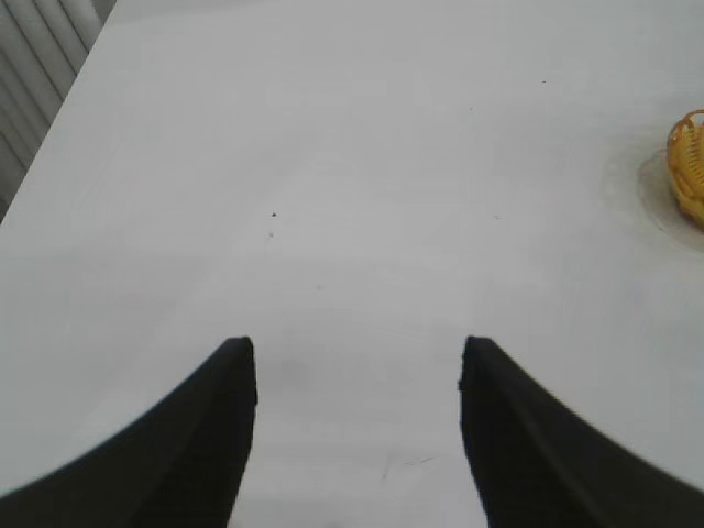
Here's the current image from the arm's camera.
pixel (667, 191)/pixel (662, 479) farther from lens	pixel (667, 191)
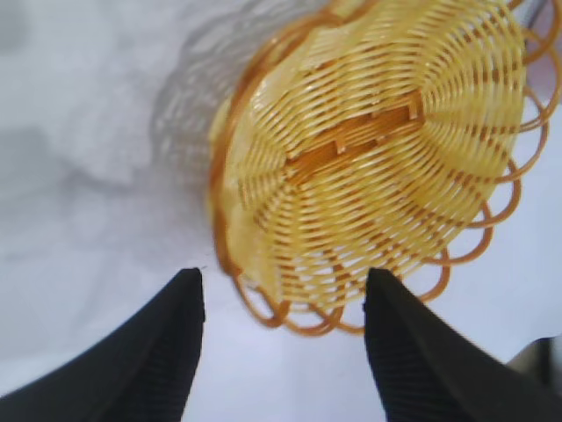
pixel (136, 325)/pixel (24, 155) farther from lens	pixel (24, 155)
